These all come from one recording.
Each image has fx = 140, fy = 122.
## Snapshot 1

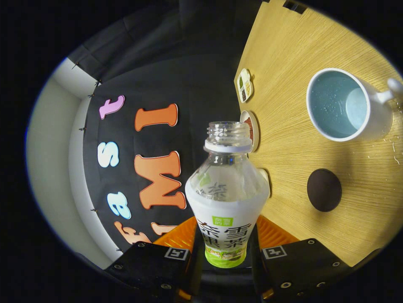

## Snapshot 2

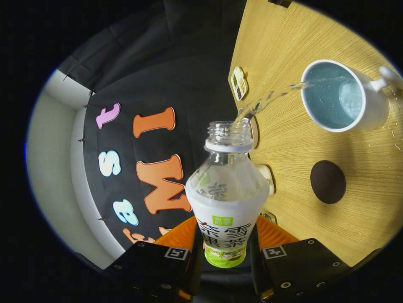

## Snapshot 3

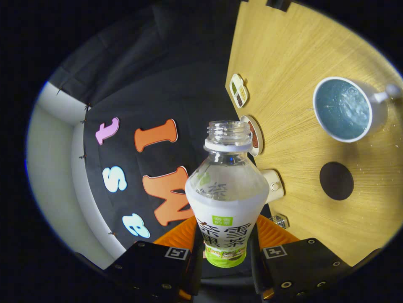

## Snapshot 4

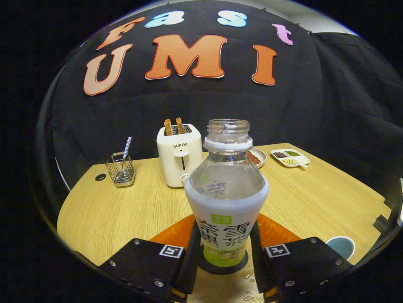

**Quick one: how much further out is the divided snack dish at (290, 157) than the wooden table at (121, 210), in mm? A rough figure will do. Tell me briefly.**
Around 212 mm deeper.

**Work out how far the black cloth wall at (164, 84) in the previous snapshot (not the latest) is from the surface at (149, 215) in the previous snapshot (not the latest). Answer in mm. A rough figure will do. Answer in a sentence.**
The distance is about 1052 mm.

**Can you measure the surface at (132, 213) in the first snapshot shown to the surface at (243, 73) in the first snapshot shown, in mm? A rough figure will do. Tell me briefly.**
approx 1140 mm

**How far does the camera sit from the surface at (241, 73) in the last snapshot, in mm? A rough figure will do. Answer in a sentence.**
It's 559 mm away.

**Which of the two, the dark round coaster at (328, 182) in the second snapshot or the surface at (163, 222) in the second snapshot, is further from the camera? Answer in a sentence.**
I think the surface at (163, 222) in the second snapshot.

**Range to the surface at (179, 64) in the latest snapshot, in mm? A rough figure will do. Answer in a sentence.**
The surface at (179, 64) in the latest snapshot sits about 477 mm away.

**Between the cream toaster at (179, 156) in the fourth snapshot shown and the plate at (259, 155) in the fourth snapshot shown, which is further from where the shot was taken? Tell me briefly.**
the plate

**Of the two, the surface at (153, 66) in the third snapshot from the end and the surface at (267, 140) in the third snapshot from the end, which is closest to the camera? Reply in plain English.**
The surface at (267, 140) in the third snapshot from the end, by the look of it.

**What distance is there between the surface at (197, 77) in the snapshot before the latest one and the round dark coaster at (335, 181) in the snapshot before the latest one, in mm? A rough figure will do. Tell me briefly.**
About 1055 mm.

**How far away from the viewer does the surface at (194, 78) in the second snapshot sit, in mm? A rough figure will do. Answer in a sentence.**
I'd say 850 mm.

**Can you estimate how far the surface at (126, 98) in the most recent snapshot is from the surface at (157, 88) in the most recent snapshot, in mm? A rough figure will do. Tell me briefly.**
About 143 mm.

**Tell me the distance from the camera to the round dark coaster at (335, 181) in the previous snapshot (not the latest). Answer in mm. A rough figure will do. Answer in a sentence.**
That's 187 mm.

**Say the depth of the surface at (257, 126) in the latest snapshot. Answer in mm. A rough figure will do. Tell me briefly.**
Somewhere near 700 mm.

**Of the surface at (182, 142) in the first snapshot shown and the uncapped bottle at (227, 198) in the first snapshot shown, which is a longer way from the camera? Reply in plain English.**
The surface at (182, 142) in the first snapshot shown, by depth.

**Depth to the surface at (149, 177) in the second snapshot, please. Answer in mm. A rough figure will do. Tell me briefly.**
About 771 mm.

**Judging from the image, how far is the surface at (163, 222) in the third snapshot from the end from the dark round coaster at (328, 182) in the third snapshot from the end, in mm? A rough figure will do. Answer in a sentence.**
The distance is about 862 mm.

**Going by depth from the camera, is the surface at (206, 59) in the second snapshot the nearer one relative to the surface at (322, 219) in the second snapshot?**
No.

